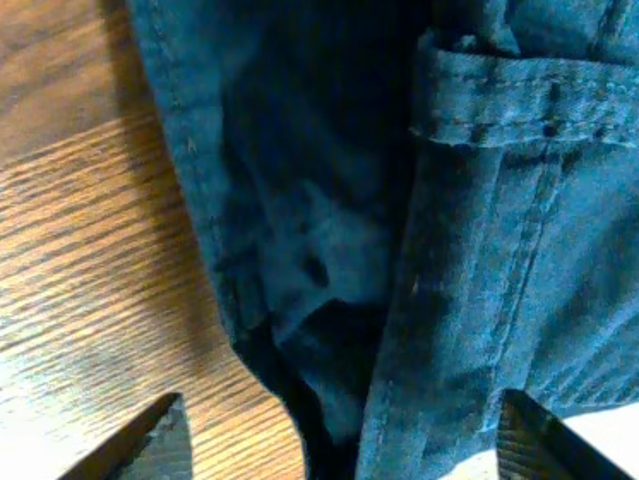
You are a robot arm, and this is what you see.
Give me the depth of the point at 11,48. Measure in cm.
~7.7 cm
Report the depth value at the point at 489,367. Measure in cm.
~12.5 cm
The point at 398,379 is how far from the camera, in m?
~0.107 m
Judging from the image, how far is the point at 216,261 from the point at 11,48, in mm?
~43 mm
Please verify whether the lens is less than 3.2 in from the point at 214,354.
no
